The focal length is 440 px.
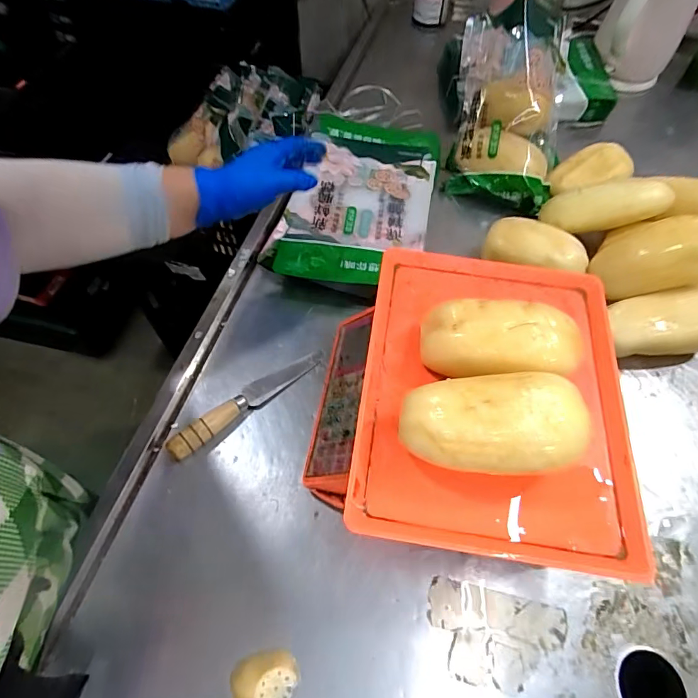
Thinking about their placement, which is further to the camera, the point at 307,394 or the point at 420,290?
the point at 307,394

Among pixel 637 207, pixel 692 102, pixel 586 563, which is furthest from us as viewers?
pixel 692 102

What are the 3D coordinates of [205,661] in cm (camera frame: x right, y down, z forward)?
(-13.4, 29.2, 40.7)

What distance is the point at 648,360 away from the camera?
0.569 m

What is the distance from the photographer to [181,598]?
1.426ft

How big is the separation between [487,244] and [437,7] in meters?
0.759

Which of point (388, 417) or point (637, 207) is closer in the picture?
point (388, 417)

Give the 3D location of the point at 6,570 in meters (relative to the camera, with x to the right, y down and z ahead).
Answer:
(-0.170, 0.110, 0.216)

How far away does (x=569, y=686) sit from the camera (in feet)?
1.292

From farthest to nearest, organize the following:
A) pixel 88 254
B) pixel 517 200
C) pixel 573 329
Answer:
1. pixel 517 200
2. pixel 88 254
3. pixel 573 329

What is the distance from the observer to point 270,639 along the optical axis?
0.416 metres

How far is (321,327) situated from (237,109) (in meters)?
0.539

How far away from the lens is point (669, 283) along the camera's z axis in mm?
548

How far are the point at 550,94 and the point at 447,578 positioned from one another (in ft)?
2.256

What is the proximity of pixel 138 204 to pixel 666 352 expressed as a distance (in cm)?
64.0

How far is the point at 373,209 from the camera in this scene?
654 mm

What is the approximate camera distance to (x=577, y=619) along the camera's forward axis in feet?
1.380

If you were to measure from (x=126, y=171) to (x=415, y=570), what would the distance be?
1.586ft

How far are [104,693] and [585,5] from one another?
1.501m

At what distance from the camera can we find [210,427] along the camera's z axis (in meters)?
0.490

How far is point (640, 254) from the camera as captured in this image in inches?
21.63

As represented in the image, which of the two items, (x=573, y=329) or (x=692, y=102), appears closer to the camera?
(x=573, y=329)

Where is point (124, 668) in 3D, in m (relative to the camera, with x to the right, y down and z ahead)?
(-0.205, 0.292, 0.399)
